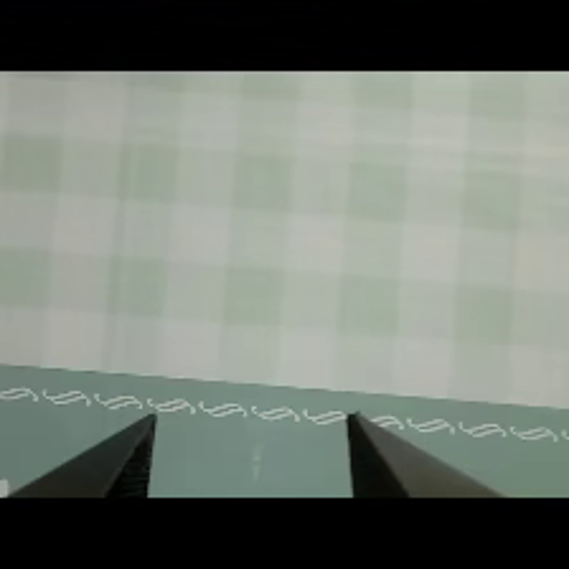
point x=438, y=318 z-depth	40.9 centimeters
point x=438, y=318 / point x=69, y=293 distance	25.8 centimeters
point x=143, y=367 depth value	40.4 centimeters
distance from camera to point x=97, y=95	41.2 centimeters
